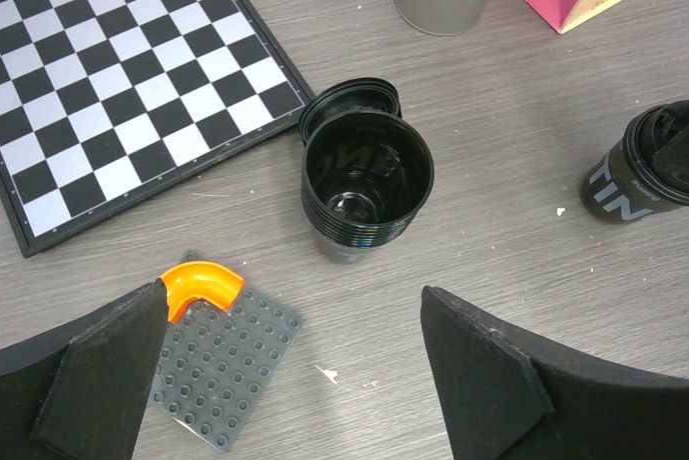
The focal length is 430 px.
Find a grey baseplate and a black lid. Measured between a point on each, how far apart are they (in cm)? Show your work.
Grey baseplate: at (225, 347), depth ≈ 37.4 cm
Black lid: at (360, 94), depth ≈ 40.0 cm
Offset across the image ≈ 25.8 cm
Depth offset = 40.0 - 37.4 = 2.6 cm
Distance = √(offset across the image² + depth offset²) = √(25.8² + 2.6²) = 25.9 cm
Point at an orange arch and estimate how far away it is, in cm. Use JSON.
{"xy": [199, 280], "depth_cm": 37.2}
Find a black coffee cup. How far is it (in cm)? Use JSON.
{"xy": [366, 169], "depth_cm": 35.6}
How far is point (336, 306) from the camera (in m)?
0.396
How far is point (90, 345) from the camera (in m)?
0.095
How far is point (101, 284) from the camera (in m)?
0.400
